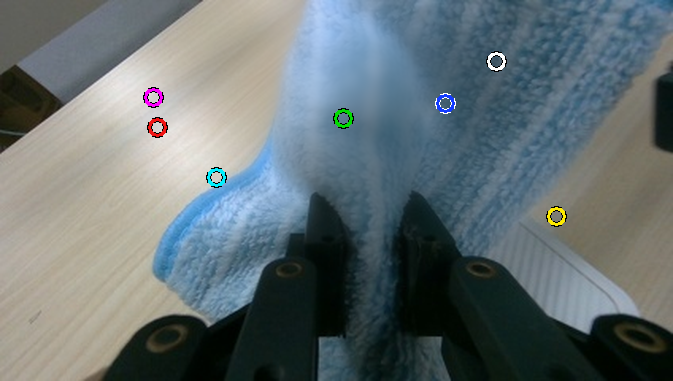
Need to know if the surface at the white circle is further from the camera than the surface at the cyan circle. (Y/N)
N
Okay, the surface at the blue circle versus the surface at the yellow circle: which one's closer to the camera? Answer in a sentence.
Depth-wise, of the surface at the blue circle and the surface at the yellow circle, the nearer is the surface at the blue circle.
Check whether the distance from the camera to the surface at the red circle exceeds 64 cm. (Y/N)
N
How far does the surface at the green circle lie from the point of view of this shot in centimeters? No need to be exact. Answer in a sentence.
The range from the camera to the surface at the green circle is 8 cm.
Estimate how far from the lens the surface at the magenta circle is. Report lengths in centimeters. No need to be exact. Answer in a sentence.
The camera is separated from the surface at the magenta circle by 32 cm.
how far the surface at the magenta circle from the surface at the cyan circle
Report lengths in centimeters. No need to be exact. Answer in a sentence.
Measured point to point, the surface at the magenta circle and the surface at the cyan circle are 13 cm apart.
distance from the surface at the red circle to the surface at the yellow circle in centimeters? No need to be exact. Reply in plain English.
Straight-line distance, the surface at the red circle to the surface at the yellow circle: 30 cm.
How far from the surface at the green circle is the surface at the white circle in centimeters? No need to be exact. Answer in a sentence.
The distance separating the surface at the white circle and the surface at the green circle is roughly 4 cm.
